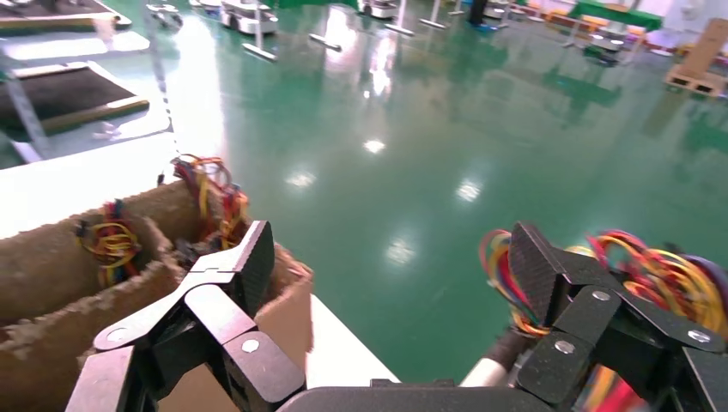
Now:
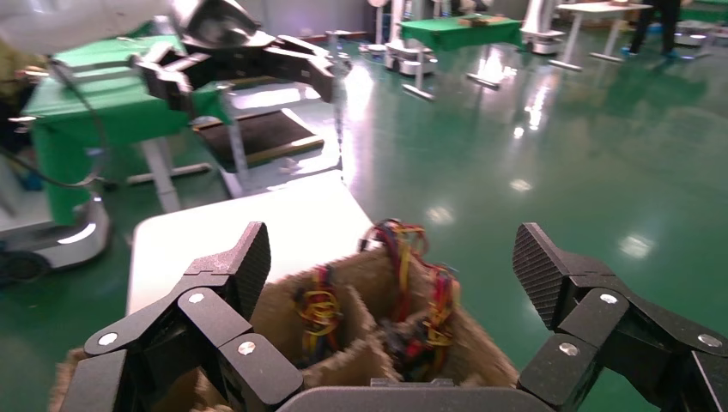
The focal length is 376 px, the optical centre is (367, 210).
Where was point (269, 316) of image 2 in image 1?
[52, 257]
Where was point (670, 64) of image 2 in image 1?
[481, 33]
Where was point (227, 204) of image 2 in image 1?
[19, 169]
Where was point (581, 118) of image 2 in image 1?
[418, 79]
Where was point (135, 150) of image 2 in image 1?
out of view
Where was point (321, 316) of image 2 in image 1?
[114, 248]
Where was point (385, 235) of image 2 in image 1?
[182, 168]
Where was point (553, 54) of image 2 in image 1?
[389, 18]
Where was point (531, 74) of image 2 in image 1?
[371, 37]
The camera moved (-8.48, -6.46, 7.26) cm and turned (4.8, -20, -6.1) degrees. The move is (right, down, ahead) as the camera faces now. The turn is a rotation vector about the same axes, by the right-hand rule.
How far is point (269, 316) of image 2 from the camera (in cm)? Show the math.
Match in image 1: (52, 257)
Lens distortion: small
With the camera's turn undone = (52, 257) rotated by (-4.8, 20, 6.1) degrees = (225, 256)
Shift in y = 256 − 316 = -60 px
Pixels from centre = 256 − 210 = 46 px
Depth = (focal length × move down − pixels from centre × move ahead) / shift = (376 × (-6.46) − 46 × 7.26) / (-60) = (-2428.96 − 333.96) / (-60) = -2762.92 / (-60) = 46.0 cm
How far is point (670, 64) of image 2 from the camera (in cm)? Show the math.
Match in image 1: (481, 33)
Lens distortion: small
With the camera's turn undone = (481, 33) rotated by (-4.8, 20, 6.1) degrees = (662, 62)
Shift in x = 662 − 670 = -8 px, too small to triangulate
Depth by eye ≈ 533.9 cm
